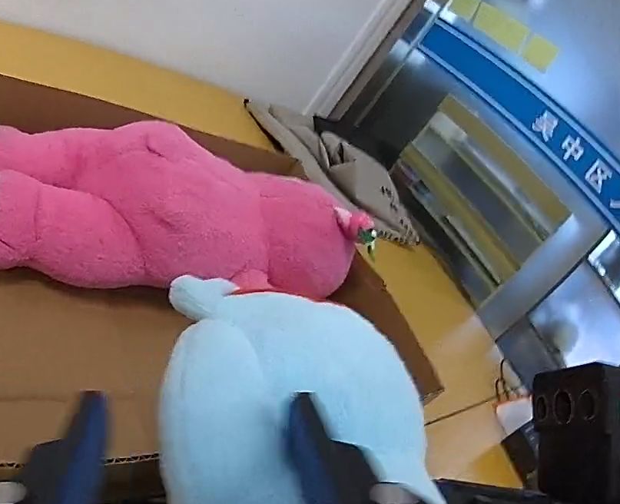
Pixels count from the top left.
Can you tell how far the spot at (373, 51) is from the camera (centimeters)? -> Maybe 112.9 centimeters.
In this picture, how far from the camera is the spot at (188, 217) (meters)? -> Depth: 0.345 meters.
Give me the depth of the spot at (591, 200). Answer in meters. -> Maybe 0.831 meters.
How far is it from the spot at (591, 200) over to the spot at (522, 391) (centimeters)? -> Approximately 39.4 centimeters.
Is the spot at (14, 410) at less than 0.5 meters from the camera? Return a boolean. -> true
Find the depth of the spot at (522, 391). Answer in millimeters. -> 831 millimeters, roughly.
